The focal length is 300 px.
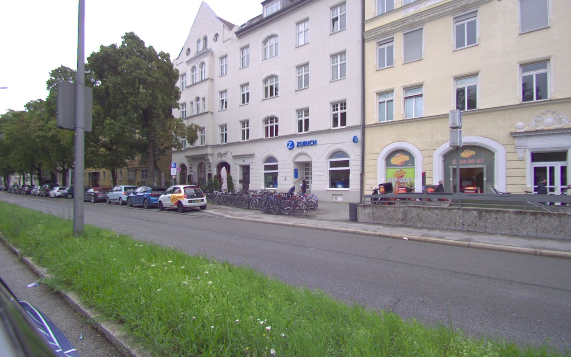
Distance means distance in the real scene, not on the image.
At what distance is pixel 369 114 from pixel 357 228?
39.1 feet

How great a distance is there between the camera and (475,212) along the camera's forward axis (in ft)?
29.6

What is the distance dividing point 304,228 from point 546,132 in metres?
12.8

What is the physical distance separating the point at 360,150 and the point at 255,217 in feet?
32.5

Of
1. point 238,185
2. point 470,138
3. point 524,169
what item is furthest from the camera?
point 238,185

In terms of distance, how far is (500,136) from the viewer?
15368 millimetres

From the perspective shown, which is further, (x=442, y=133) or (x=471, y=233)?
(x=442, y=133)

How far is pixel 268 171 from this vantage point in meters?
26.8

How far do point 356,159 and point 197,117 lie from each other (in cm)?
1960

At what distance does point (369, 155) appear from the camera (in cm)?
2006

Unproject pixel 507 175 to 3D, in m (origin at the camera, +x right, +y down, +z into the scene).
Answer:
(11.57, -0.10, 15.18)

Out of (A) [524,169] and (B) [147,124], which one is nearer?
(A) [524,169]

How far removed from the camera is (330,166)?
22681 mm

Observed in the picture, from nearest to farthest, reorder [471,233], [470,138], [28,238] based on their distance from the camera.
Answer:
[28,238] → [471,233] → [470,138]

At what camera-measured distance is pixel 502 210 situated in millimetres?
8609

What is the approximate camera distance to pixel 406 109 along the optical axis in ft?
62.1

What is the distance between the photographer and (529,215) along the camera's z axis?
820cm

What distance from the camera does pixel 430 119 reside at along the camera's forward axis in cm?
1763

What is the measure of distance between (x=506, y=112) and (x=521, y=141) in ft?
5.42

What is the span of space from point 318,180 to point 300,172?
275 centimetres

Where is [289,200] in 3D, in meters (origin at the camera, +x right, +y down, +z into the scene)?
(0.41, 1.12, 14.69)

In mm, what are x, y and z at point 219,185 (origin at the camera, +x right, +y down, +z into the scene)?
(-5803, 759, 28134)
